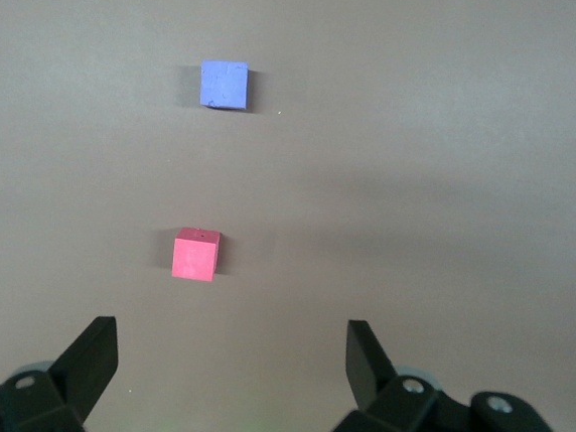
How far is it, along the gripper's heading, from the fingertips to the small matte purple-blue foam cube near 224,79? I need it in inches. 14.6 in
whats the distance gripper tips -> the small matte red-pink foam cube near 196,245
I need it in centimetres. 40.6 cm
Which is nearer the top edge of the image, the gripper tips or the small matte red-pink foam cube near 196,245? the small matte red-pink foam cube near 196,245
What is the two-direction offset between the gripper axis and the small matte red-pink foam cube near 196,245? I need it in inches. left: 3.0 in / down: 1.8 in
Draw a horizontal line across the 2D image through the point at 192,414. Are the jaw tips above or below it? above
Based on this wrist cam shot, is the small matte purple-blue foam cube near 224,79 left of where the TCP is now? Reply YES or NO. YES
